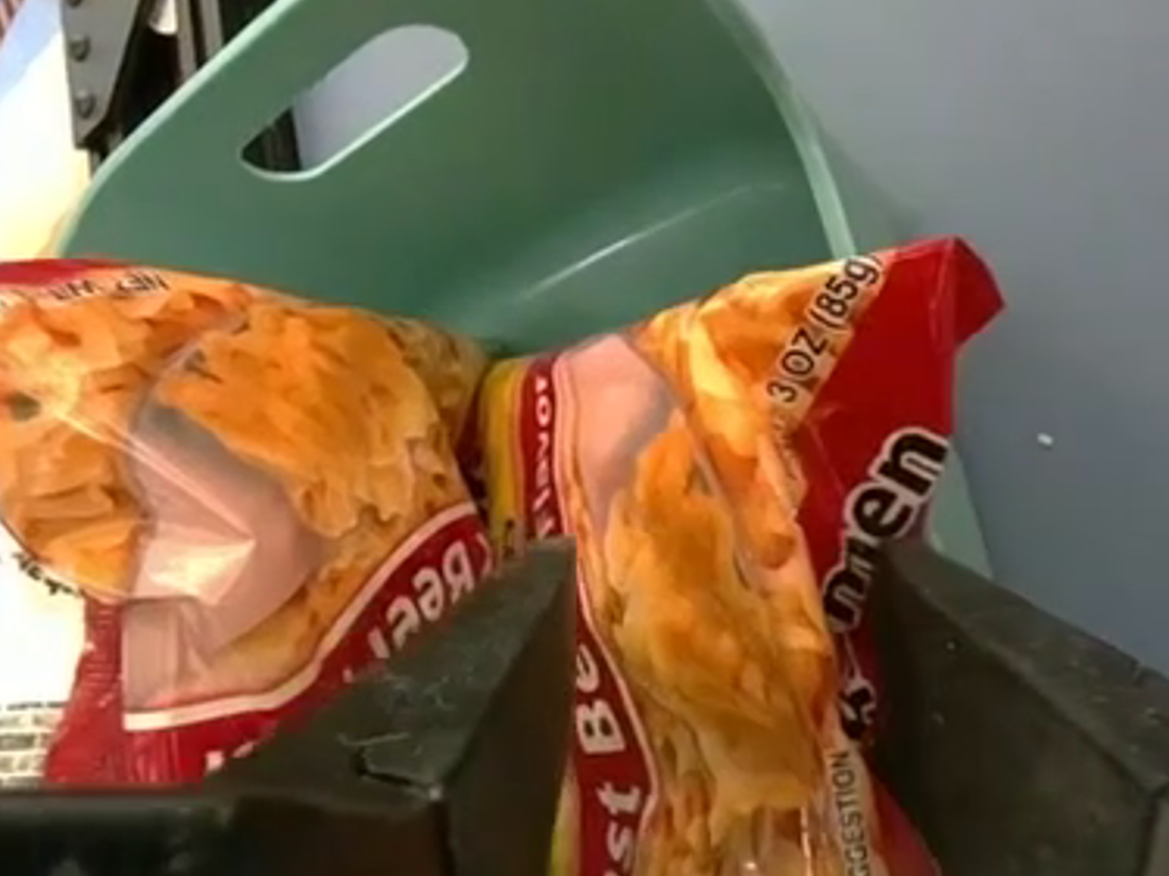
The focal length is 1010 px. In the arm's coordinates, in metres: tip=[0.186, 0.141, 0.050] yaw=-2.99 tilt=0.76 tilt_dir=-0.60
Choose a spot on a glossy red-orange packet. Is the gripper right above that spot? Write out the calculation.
Glossy red-orange packet: at (721, 615)
Spot straight below the gripper: (729, 581)
Error right in the picture ≈ 0.002 m
Error up in the picture ≈ -0.003 m
Picture right, in the arm's axes = (cos(yaw), sin(yaw)) = (cos(-2.99), sin(-2.99)) = (-0.989, -0.151)
Picture up, in the arm's axes = (-sin(yaw), cos(yaw)) = (0.151, -0.989)
Move = error right · picture right + error up · picture up = 0.002 · (-0.989, -0.151) + (-0.003) · (0.151, -0.989) = (-0.002, 0.003) m
New position = tip + move = (0.186, 0.141) + (-0.002, 0.003) = (0.184, 0.144) m
Distance to move = √((-0.002)² + 0.003²) = 0.004 m
Lined up (within 0.02 m)? 0.004 < 0.02, so yes
